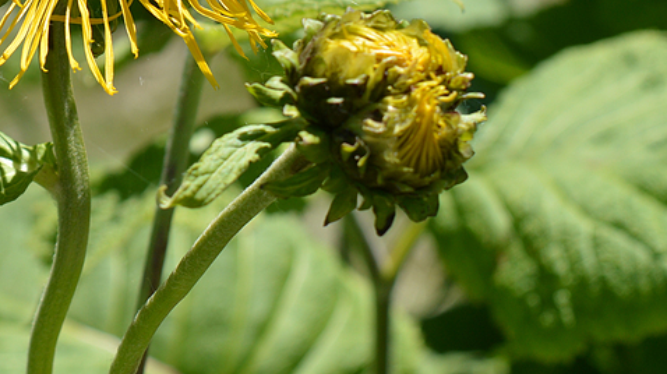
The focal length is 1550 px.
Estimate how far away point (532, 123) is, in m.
0.33
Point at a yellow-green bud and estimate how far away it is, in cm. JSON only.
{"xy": [381, 110], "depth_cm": 19.9}
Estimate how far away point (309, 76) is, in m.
0.20
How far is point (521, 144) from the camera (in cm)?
33.2
